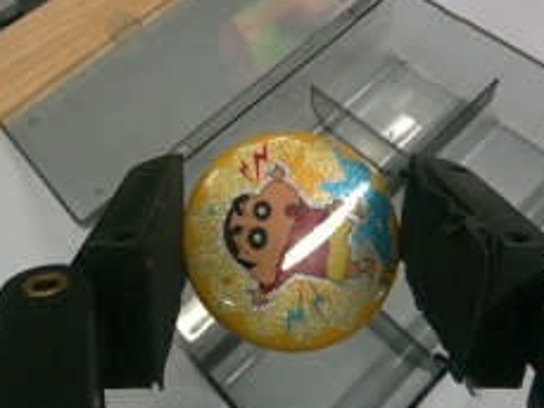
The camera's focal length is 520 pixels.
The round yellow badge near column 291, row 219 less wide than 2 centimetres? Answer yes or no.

no

